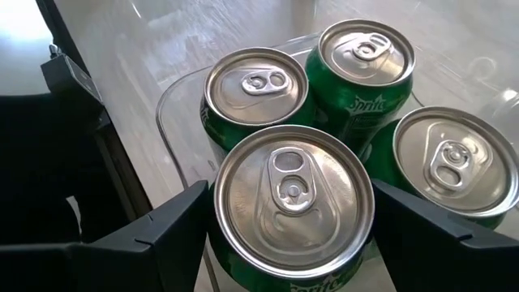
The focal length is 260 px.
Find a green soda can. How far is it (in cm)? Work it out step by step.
Pixel: (294, 205)
Endpoints: (212, 208), (374, 208)
Size in the image = 374 − 212 = 162 px
Physical size ≈ 5.3 cm
Depth = focal length × physical size ÷ size in the image = 260 × 5.3 ÷ 162 = 8.5 cm
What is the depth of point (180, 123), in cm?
28.3
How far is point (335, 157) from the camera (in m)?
0.10
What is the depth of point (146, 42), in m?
0.35
